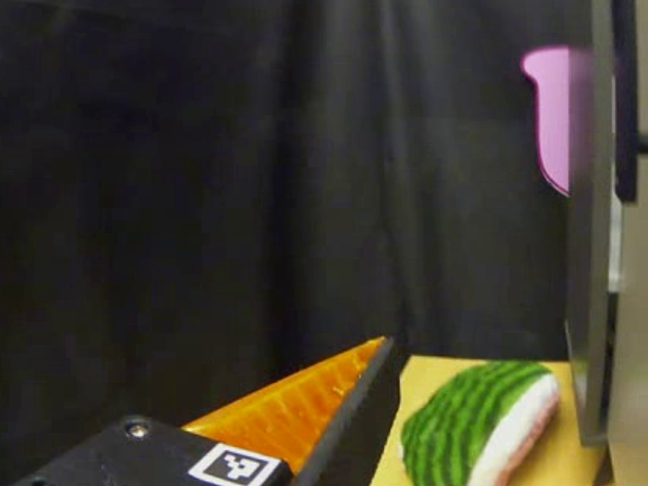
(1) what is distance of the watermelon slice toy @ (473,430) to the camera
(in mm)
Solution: 474mm
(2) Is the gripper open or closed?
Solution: Only one orange finger is clearly in view, so I can't tell whether the gripper is open or closed.
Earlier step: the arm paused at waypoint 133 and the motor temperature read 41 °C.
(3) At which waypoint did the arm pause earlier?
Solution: The arm paused at waypoint 133.
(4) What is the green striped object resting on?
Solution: A yellowish, flat surface
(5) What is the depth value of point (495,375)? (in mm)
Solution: 544mm
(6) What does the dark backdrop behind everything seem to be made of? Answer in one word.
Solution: Fabric
